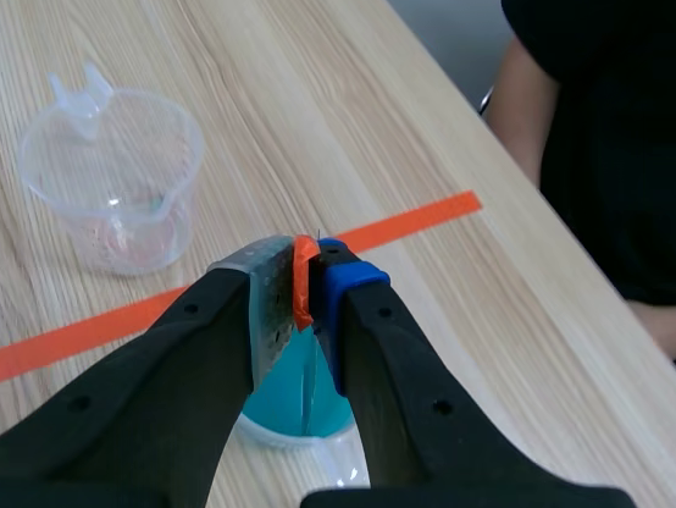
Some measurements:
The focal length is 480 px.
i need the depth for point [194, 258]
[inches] I'd say 13.1 inches.
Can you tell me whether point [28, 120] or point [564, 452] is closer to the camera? point [564, 452]
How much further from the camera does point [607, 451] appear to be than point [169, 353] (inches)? My estimate is 9.6 inches.
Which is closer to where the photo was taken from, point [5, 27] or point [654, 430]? Point [654, 430] is nearer.
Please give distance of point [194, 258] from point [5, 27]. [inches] Around 10.9 inches, point to point.
